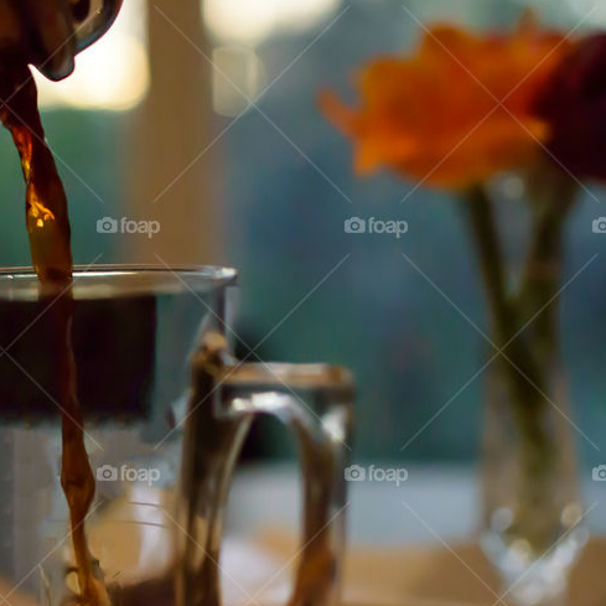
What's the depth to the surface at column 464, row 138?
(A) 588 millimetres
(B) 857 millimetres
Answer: A
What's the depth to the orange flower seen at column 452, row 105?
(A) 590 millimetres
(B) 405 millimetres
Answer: A
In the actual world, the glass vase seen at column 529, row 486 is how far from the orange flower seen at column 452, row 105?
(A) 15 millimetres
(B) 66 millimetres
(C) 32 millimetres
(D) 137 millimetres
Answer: D
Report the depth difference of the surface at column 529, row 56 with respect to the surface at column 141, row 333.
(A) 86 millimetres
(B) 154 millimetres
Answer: B
